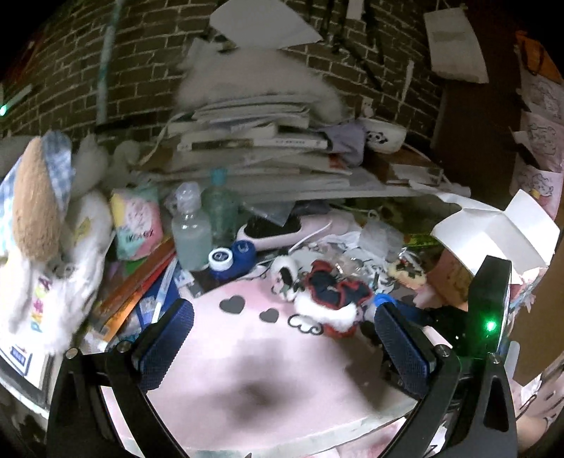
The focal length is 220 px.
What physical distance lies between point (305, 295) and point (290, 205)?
14.2cm

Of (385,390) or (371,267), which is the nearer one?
(385,390)

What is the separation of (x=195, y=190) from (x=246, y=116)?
16.5 centimetres

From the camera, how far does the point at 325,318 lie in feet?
0.675

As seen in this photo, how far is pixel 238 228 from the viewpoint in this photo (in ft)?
0.995

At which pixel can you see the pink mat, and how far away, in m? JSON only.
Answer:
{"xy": [246, 370], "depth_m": 0.173}

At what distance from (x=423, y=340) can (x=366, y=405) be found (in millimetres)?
143

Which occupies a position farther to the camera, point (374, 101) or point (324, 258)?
point (374, 101)

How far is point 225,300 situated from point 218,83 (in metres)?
0.377

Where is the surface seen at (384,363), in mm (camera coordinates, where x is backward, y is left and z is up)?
(-184, -108, -131)

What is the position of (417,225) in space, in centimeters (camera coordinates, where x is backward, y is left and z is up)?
(-42.0, -30.5, 3.4)

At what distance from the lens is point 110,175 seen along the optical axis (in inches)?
11.20

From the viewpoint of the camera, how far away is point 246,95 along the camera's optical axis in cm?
33.7

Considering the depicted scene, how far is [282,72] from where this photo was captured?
1.147 ft

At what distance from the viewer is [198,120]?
0.933 ft

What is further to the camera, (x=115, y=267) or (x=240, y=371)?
(x=115, y=267)

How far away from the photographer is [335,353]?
7.79 inches

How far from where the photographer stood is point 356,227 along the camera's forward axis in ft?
1.234
